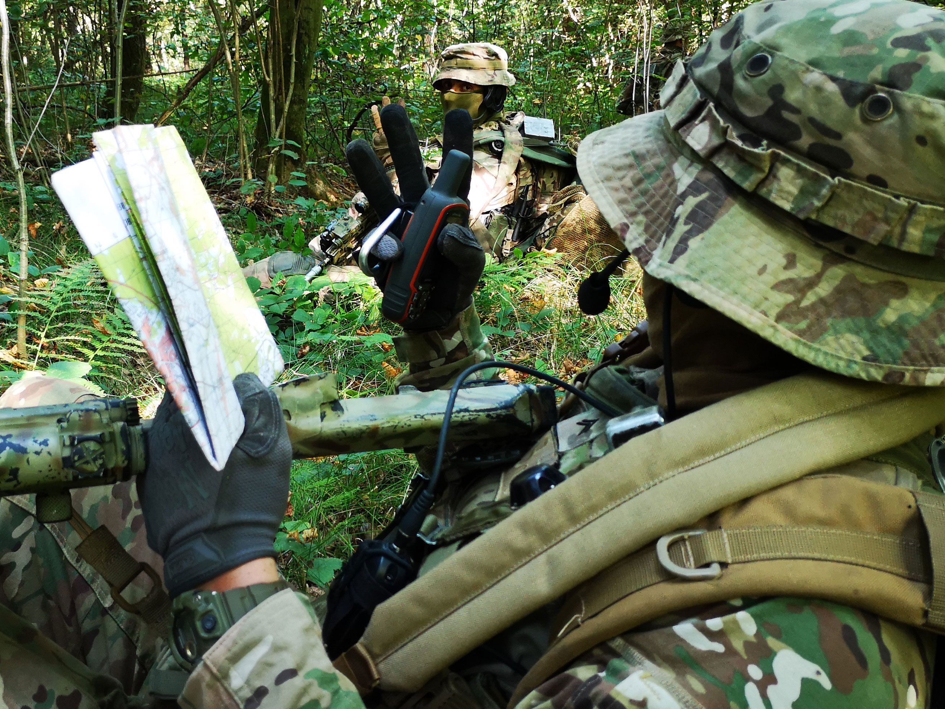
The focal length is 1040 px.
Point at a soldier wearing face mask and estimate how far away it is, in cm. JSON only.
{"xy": [505, 152], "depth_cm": 323.5}
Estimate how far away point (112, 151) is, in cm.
72.4
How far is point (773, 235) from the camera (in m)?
0.861
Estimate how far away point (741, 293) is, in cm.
84.7
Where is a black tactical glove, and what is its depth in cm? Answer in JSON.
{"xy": [398, 248], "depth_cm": 116.4}
